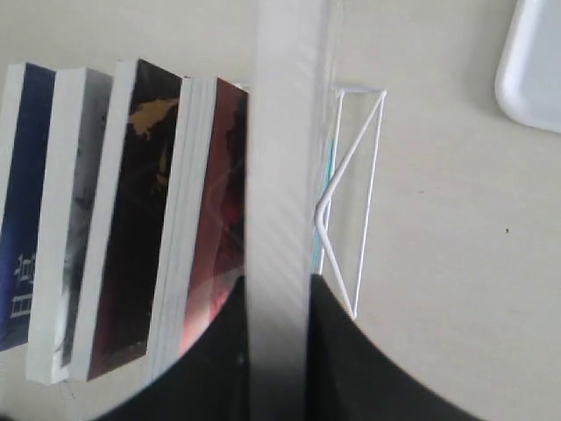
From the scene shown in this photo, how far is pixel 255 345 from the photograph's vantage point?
3.32 inches

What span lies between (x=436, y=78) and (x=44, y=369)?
0.33 m

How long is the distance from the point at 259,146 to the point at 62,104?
0.14 metres

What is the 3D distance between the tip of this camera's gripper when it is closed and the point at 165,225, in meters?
0.07

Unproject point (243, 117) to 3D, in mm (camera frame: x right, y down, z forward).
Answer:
(-16, -34, 194)

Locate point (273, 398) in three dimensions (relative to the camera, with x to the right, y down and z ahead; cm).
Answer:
(-0.1, 4.1, 8.6)

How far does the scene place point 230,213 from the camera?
7.70 inches

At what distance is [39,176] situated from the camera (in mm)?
216

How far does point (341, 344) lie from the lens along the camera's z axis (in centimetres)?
7.8

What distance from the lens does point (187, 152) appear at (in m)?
0.18

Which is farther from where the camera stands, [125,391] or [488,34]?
[125,391]

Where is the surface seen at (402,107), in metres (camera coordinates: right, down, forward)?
(0.101, -0.070, 0.355)

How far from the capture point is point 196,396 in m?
0.07

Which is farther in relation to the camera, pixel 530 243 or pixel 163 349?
pixel 530 243

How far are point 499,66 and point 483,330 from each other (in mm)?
203

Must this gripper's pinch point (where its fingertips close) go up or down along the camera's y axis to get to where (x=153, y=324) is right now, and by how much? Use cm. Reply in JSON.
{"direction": "down", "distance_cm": 2.1}

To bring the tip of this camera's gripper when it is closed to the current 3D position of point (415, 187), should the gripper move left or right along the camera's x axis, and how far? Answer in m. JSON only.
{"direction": "right", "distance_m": 0.111}

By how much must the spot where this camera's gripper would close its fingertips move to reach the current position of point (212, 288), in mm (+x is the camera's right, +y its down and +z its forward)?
(-28, 10, 68)

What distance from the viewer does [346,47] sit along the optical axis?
36.8 centimetres

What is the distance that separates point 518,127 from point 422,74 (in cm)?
8.3

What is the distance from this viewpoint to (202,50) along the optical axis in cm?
40.7

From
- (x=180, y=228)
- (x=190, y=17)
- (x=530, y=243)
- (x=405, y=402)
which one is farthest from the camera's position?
(x=190, y=17)

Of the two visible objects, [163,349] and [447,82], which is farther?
[447,82]

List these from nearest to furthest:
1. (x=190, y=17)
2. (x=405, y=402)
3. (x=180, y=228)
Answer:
(x=405, y=402), (x=180, y=228), (x=190, y=17)

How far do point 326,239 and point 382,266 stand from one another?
51mm

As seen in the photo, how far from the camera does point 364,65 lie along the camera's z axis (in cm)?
36.4

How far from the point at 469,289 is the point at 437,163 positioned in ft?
0.33
